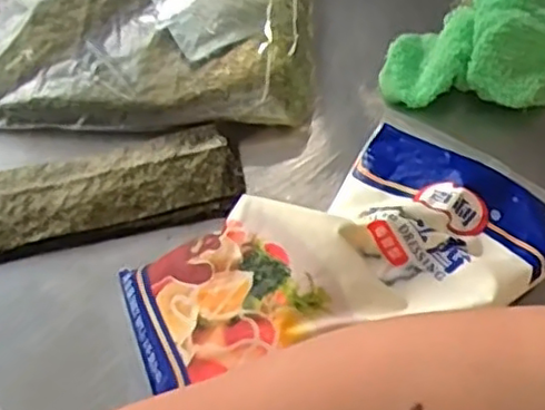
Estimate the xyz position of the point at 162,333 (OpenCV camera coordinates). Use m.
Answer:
(-0.054, 0.063, 0.364)

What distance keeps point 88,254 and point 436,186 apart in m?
0.20

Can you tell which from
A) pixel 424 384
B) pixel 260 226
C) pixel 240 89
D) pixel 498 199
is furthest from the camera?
pixel 240 89

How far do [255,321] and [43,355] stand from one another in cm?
13.6

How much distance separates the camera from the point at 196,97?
1.471ft

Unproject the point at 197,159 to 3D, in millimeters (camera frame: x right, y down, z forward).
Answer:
(-45, -27, 436)

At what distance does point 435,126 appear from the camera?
44.4 centimetres

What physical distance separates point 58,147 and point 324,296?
21.7cm

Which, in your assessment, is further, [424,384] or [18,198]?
[18,198]

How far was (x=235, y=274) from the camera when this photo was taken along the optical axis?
1.153 feet

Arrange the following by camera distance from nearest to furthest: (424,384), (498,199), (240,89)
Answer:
1. (424,384)
2. (498,199)
3. (240,89)

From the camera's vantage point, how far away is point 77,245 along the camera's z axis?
0.44 metres

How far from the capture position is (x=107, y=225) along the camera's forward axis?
1.406 ft

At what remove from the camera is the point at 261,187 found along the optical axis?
43.3cm

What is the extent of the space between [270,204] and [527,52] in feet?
0.61

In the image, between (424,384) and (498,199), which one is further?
(498,199)

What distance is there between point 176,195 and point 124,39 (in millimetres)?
113

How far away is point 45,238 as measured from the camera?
432 millimetres

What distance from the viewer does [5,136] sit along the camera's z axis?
1.568ft

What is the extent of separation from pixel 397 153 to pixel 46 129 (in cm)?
22.7

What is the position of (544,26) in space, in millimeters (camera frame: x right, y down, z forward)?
(166, -109, 425)

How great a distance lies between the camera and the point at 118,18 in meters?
0.47

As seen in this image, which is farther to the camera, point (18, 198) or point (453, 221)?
point (18, 198)
